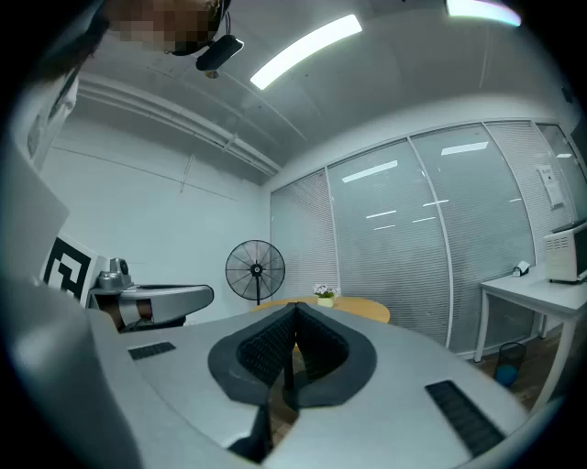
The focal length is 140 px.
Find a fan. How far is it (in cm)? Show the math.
Pixel: (255, 266)
Edges: (234, 249), (275, 291)
Apparent size = sqrt((275 - 234)^2 + (291 - 249)^2) = 59 px
True size: about 77.5 cm
Distance = focal length * true size / apparent size = 140 * 77.5 / 59 = 183.9 cm
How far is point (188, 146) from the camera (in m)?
1.59
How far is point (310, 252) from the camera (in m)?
1.75
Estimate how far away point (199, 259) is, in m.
1.52
